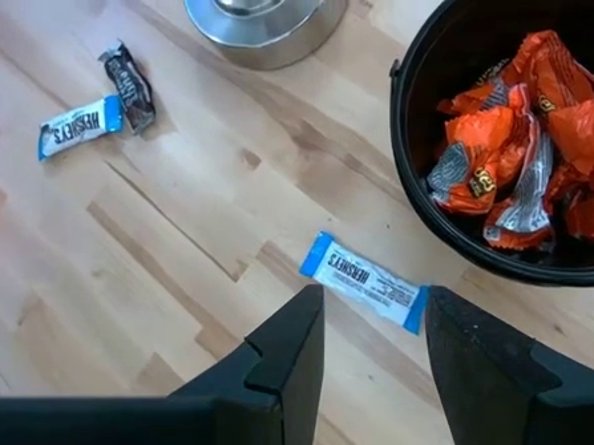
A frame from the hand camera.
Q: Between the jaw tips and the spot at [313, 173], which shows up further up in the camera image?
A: the spot at [313, 173]
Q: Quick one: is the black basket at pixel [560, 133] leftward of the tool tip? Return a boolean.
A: false
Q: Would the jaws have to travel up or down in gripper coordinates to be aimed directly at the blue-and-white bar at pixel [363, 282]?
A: down
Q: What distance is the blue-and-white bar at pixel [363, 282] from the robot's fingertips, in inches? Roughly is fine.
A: roughly 7 in
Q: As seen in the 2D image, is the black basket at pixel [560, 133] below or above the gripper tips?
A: above
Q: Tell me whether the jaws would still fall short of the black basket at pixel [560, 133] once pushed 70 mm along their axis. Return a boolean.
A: true
